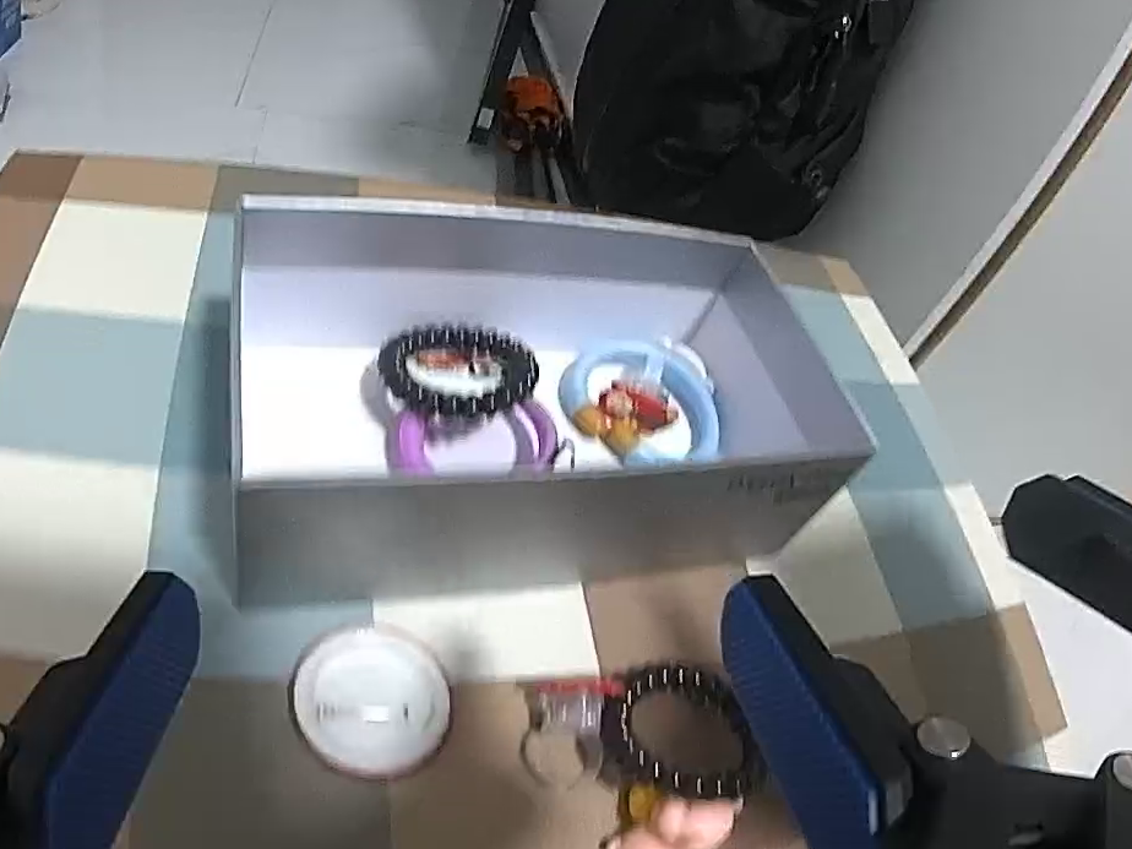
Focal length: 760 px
The grey box located at 331,278 would end up on which side, left or right, if the picture were turned through 360°?
left
If a hook dragged the round badge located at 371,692 horizontally until it reached the nearer side edge of the picture, would it move left or right?
left
Would the centre of the photo get closer to the round badge if the round badge were nudged slightly leftward?
no
If the robot must push one through a tight opening, which is the riskier choice, the grey box located at 331,278 or the round badge?
the grey box
To fill a windowsill from end to end, which would you need a greater number of, the grey box located at 331,278 or the round badge?
the round badge
